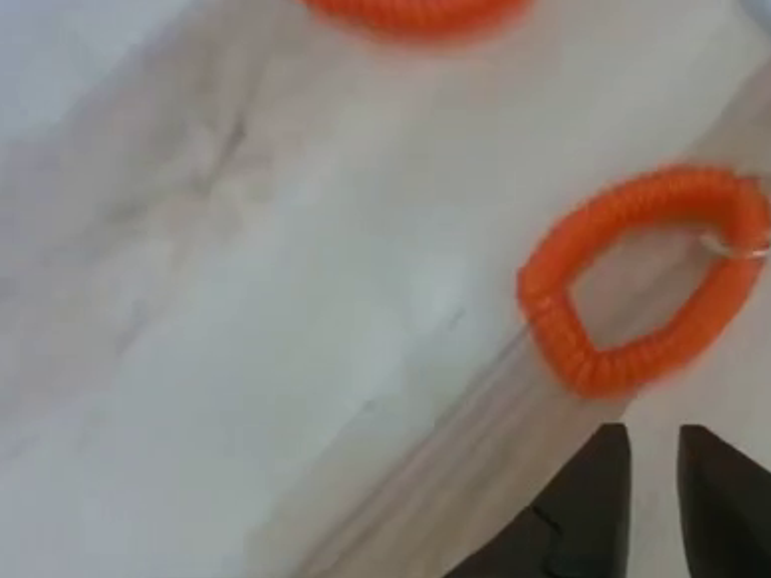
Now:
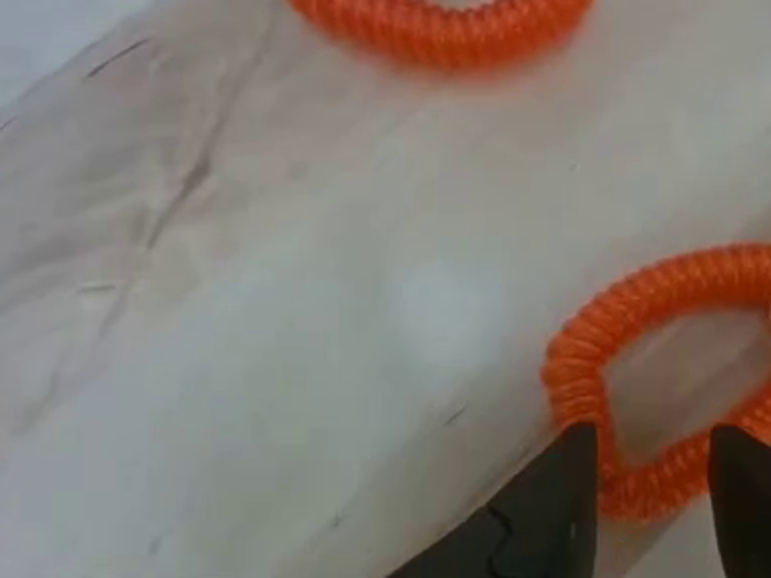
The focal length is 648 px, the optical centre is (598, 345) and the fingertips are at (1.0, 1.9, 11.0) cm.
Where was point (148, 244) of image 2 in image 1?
[203, 193]
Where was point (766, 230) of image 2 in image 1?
[700, 150]
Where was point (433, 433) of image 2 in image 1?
[437, 339]
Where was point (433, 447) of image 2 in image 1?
[436, 351]
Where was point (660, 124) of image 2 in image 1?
[607, 73]
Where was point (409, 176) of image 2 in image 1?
[403, 128]
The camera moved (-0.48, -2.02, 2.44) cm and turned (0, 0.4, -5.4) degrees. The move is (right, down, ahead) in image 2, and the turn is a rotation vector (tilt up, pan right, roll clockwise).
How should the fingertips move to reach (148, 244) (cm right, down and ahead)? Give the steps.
In image 1: (203, 193)
Lens distortion: small
Without the rotation = (203, 193) rotated by (0, -0.4, 5.4) degrees = (213, 155)
Parallax in y = 155 − 244 = -89 px
Pixels from centre = 155 − 345 = -190 px
Depth = (focal length × move down − pixels from centre × move ahead) / parallax = (648 × (-2.02) − (-190) × 2.44) / (-89) = (-1308.96 − (-463.6)) / (-89) = -845.36 / (-89) = 9.5 cm
Right of the camera = (x − centre x) × depth / focal length = (148 − 598) × 9.5 / 648 = -6.6 cm
Down from the camera = (y − centre y) × depth / focal length = (244 − 345) × 9.5 / 648 = -1.5 cm
Offset = (right, down, depth) − fingertips = (-6.6, -1.5, 9.5) − (1.0, 1.9, 11.0) = (-7.6, -3.4, -1.5) cm
Between the fingers? no
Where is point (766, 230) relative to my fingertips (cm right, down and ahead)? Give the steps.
In image 1: (700, 150)
Lens distortion: small
Without the rotation = (700, 150) rotated by (0, -0.4, 5.4) degrees = (713, 160)
Parallax in y = 160 − 230 = -70 px
Pixels from centre = 160 − 345 = -185 px
Depth = (focal length × move down − pixels from centre × move ahead) / parallax = (648 × (-2.02) − (-185) × 2.44) / (-70) = (-1308.96 − (-451.4)) / (-70) = -857.56 / (-70) = 12.3 cm
Right of the camera = (x − centre x) × depth / focal length = (766 − 598) × 12.3 / 648 = 3.2 cm
Down from the camera = (y − centre y) × depth / focal length = (230 − 345) × 12.3 / 648 = -2.2 cm
Offset = (right, down, depth) − fingertips = (3.2, -2.2, 12.3) − (1.0, 1.9, 11.0) = (2.2, -4.1, 1.3) cm
Between the fingers? no
